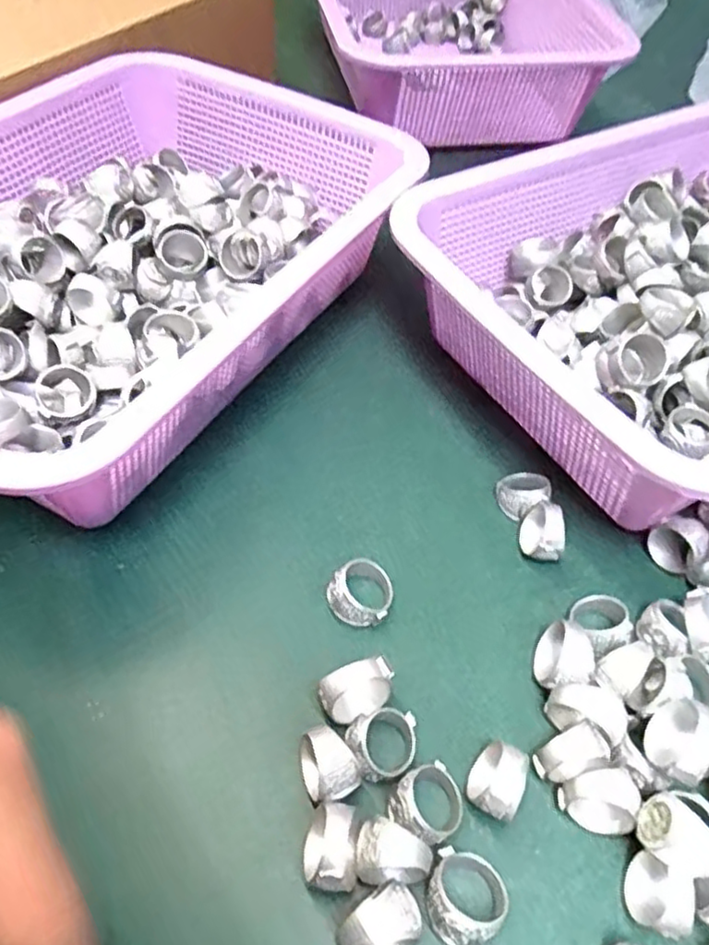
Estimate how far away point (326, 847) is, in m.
0.22
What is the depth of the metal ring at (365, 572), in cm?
29.0
